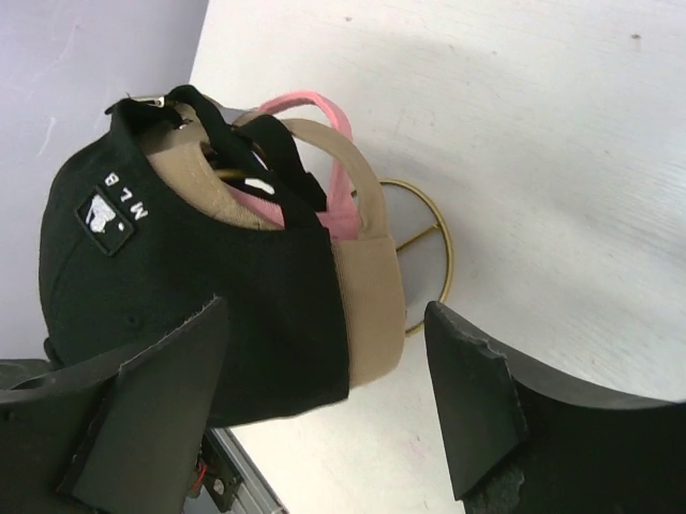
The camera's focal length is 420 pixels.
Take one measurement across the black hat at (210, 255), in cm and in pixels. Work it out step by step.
True span ~ 14.4 cm
Opposite edges: (40, 284), (329, 235)
Span in the image = sqrt((329 - 40)**2 + (284 - 235)**2) = 293 px
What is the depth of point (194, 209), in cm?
18.5
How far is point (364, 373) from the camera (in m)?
0.220
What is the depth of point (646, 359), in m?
0.256
